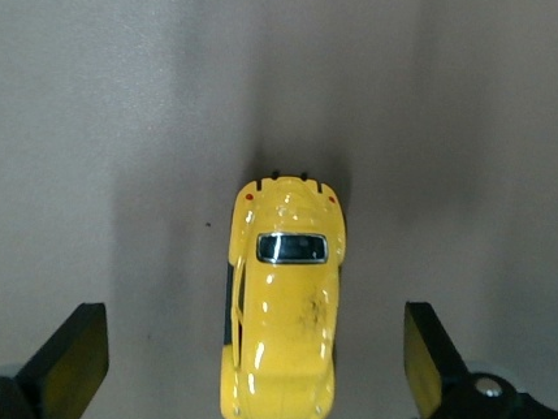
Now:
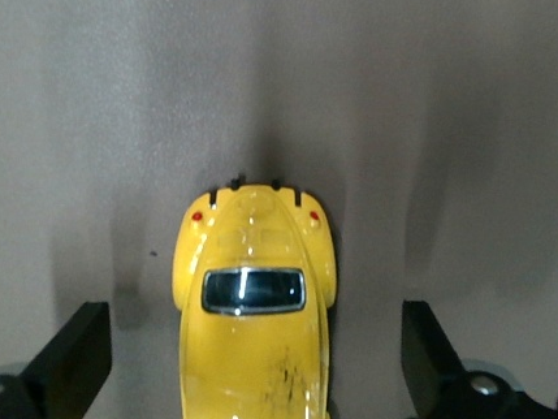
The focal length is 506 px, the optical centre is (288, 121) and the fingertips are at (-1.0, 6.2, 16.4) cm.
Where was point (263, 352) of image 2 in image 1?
[300, 289]
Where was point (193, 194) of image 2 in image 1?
[242, 181]
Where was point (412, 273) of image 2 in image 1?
[395, 248]
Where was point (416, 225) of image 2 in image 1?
[400, 212]
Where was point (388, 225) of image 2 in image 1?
[380, 210]
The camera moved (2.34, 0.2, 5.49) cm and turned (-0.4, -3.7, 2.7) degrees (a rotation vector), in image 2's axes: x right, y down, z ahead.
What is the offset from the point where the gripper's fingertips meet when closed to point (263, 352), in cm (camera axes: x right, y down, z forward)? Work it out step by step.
In image 1: (300, 289)
Lens distortion: small
With the camera's turn undone = (300, 289) rotated by (0.4, 3.7, -2.7) degrees = (341, 284)
Shift in x = 341 - 263 = 78 px
Pixels from centre = 341 - 288 = 53 px
Depth = (focal length * move right - pixels from centre * move ahead) / shift = (506 * 2.34 - 53 * 5.49) / 78 = (1184.04 - 290.97) / 78 = 893.07 / 78 = 11.4 cm
Right of the camera = (x - centre x) * depth / focal length = (263 - 288) * 11.4 / 506 = -0.6 cm
Down from the camera = (y - centre y) * depth / focal length = (352 - 121) * 11.4 / 506 = 5.2 cm
From the fingertips = (right, down, depth) - fingertips = (-0.6, 5.2, 11.4) - (-1.0, 6.2, 16.4) = (0.4, -1.0, -5.0) cm
Between the fingers? maybe
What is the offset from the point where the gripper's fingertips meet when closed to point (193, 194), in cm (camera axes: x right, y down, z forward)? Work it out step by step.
In image 1: (242, 181)
Lens distortion: small
With the camera's turn undone = (242, 181) rotated by (0.4, 3.7, -2.7) degrees = (278, 179)
Shift in x = 278 - 193 = 85 px
Pixels from centre = 278 - 288 = -10 px
Depth = (focal length * move right - pixels from centre * move ahead) / shift = (506 * 2.34 - (-10) * 5.49) / 85 = (1184.04 - (-54.9)) / 85 = 1238.94 / 85 = 14.6 cm
Right of the camera = (x - centre x) * depth / focal length = (193 - 288) * 14.6 / 506 = -2.7 cm
Down from the camera = (y - centre y) * depth / focal length = (194 - 121) * 14.6 / 506 = 2.1 cm
From the fingertips = (right, down, depth) - fingertips = (-2.7, 2.1, 14.6) - (-1.0, 6.2, 16.4) = (-1.7, -4.1, -1.8) cm
Between the fingers? no
